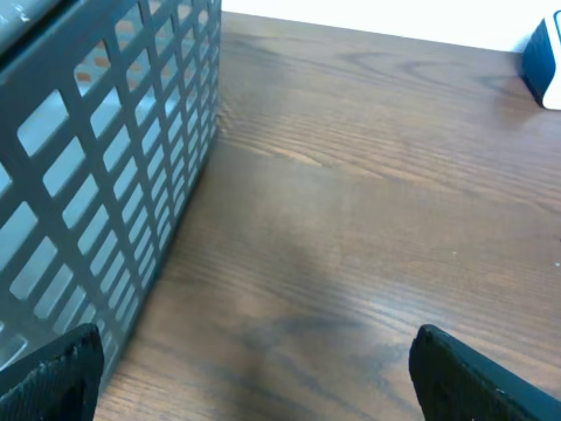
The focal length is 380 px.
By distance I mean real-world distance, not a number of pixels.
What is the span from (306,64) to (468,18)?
0.274 meters

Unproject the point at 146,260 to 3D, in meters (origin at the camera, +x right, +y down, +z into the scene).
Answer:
(-0.105, 0.039, 0.289)

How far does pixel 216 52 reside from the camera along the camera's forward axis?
1.100 ft

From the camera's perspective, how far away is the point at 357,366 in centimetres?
31.1

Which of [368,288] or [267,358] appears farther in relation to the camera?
[368,288]

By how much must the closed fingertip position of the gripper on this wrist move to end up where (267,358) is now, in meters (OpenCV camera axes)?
(-0.004, 0.087, 0.214)

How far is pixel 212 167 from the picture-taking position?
432 mm

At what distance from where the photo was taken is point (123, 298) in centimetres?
25.4

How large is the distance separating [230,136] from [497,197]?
1.028 ft

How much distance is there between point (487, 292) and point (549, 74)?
336 mm

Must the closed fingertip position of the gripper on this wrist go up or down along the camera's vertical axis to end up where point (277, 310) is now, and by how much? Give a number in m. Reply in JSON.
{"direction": "down", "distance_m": 0.054}

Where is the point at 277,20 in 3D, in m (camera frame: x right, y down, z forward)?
(-0.006, -0.333, 0.664)

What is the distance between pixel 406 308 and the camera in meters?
0.347

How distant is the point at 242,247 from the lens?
0.370m

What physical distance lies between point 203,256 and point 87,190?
201mm

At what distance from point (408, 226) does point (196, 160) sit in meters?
0.227

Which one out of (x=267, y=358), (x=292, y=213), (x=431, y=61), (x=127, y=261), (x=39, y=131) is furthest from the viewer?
(x=431, y=61)

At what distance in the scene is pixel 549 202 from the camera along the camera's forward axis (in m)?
0.438

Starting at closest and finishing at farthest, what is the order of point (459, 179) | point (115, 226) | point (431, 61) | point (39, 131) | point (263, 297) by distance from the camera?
1. point (39, 131)
2. point (115, 226)
3. point (263, 297)
4. point (459, 179)
5. point (431, 61)

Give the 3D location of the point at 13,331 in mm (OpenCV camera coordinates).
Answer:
(-103, 47, 138)

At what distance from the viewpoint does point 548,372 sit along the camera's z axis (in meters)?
0.322

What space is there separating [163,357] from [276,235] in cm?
15.4

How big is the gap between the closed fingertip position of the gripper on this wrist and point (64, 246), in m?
0.109

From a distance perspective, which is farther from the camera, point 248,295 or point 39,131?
point 248,295

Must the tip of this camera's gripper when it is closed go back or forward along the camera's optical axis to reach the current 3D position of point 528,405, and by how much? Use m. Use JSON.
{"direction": "back", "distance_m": 0.035}

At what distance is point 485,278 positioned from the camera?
37.2 cm

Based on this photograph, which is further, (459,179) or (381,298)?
(459,179)
